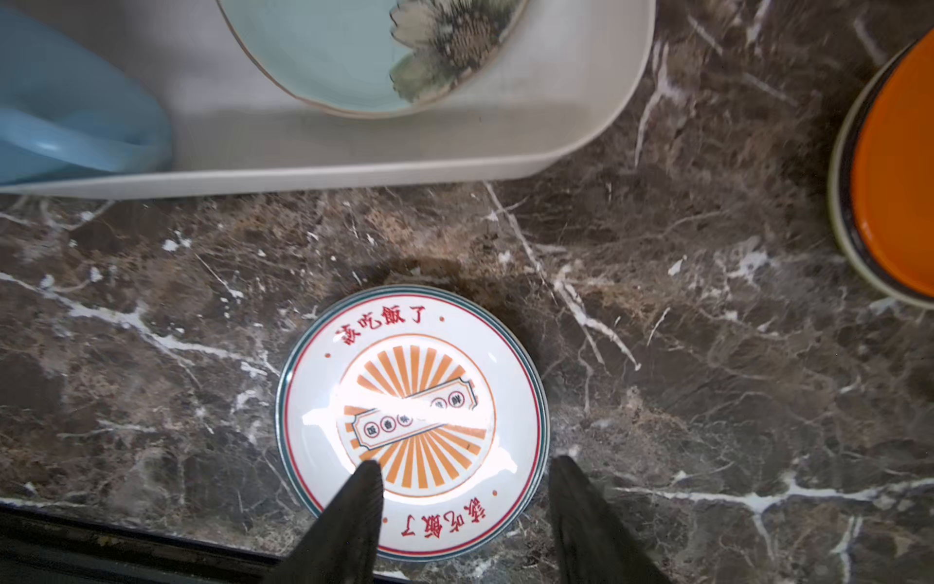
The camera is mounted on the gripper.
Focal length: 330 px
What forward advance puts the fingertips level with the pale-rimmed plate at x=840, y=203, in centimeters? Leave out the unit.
12.4
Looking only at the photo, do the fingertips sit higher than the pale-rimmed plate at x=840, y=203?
no
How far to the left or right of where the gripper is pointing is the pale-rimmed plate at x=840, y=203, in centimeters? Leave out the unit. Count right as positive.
+21.7
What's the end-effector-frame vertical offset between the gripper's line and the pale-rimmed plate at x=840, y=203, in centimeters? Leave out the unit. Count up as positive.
+4.5
